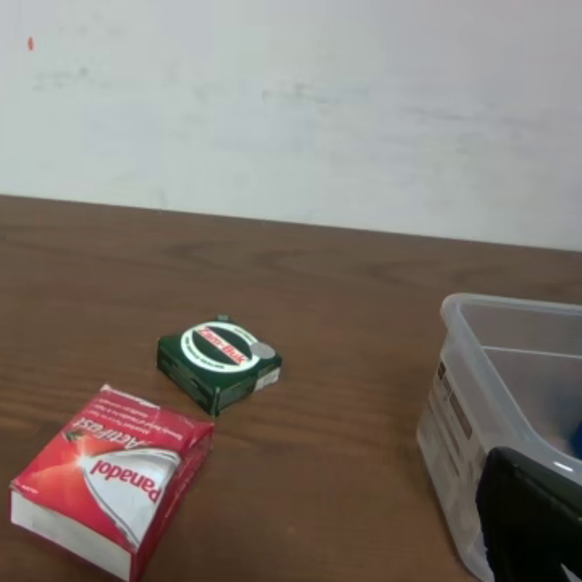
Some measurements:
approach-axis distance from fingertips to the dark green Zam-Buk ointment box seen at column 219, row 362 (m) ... 0.22
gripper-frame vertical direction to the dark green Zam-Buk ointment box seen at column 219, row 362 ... down
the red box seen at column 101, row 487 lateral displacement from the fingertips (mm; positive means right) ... -54
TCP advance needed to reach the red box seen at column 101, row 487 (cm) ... 11
